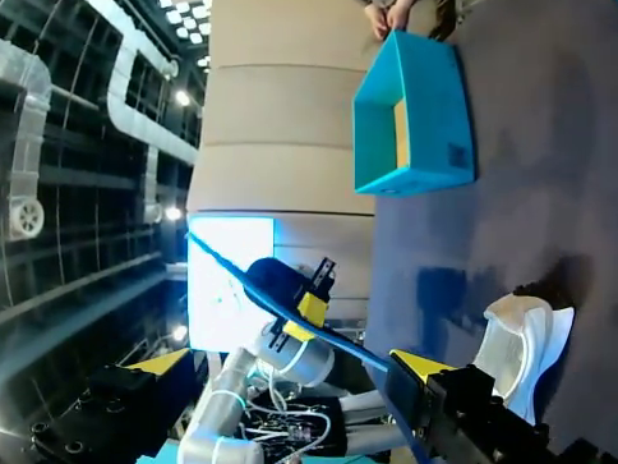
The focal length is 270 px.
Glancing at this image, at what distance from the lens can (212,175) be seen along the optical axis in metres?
2.066

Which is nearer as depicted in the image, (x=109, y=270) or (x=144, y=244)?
(x=109, y=270)

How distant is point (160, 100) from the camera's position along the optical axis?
4.808 meters

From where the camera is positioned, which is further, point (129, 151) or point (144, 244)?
point (144, 244)

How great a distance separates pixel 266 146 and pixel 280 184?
0.400 metres

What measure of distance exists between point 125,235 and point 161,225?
1304mm

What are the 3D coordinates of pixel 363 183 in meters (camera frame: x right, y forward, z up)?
(0.158, 0.764, 0.142)

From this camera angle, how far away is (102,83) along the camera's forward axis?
9.882 feet

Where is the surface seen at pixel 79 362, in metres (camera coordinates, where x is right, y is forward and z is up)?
(-3.979, 2.974, -2.173)

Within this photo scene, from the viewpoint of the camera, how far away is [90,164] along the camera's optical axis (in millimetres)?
3308

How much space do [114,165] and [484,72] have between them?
5451mm

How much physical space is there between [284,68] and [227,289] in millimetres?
1999

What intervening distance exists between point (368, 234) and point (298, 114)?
1.193 meters

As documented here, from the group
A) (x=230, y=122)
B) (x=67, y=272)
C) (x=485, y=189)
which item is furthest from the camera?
(x=67, y=272)

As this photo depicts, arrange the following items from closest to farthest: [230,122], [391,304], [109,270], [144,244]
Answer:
1. [391,304]
2. [230,122]
3. [109,270]
4. [144,244]

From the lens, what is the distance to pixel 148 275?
17.688 feet

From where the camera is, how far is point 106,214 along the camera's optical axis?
12.852ft

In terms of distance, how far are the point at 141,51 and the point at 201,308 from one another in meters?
5.090

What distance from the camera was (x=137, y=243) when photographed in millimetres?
4974

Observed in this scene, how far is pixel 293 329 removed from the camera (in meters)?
0.255

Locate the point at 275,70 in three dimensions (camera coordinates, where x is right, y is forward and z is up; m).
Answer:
(-0.284, 2.154, 1.494)

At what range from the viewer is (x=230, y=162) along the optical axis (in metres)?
2.119

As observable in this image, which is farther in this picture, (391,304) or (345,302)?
(345,302)
